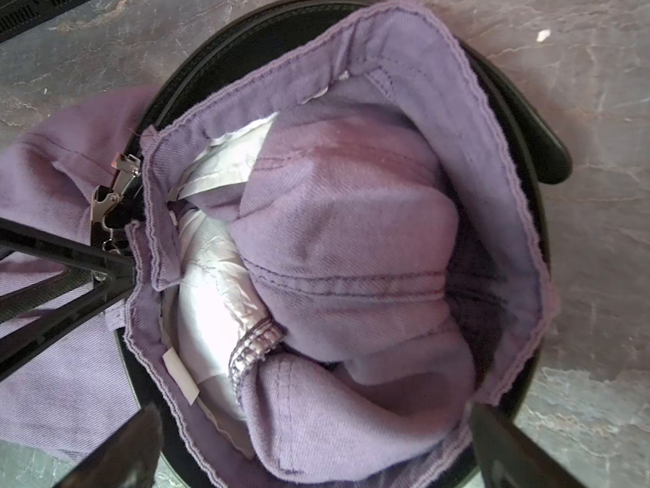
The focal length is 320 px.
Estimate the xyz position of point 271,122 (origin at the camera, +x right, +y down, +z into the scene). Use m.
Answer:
(-0.030, -0.062, 0.176)

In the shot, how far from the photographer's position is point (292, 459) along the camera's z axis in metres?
0.145

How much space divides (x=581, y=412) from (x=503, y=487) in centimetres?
11.5

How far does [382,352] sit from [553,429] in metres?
0.105

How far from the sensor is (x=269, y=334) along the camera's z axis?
14.9cm

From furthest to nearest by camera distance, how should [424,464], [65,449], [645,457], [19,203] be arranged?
1. [19,203]
2. [65,449]
3. [645,457]
4. [424,464]

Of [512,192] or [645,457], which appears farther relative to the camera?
[645,457]

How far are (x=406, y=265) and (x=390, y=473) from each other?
3.27 inches

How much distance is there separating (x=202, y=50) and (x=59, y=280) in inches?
5.73

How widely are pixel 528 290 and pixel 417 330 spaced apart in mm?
47

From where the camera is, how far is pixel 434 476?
0.128m

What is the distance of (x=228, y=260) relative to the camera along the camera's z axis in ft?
0.549

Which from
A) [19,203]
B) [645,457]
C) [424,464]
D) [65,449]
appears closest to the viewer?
[424,464]

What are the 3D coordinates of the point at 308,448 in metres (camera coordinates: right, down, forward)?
(-0.007, 0.084, 0.141)

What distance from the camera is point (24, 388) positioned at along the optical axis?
218mm

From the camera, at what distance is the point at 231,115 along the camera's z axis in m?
0.169

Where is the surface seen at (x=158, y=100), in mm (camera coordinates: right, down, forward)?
(-95, -76, 180)

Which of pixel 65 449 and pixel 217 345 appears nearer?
pixel 217 345

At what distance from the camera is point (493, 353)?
0.142 meters

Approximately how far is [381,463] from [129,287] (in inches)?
5.82

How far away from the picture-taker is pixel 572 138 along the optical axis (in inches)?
7.06

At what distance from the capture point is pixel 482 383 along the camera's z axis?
0.139 m

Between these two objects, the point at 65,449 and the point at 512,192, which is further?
the point at 65,449
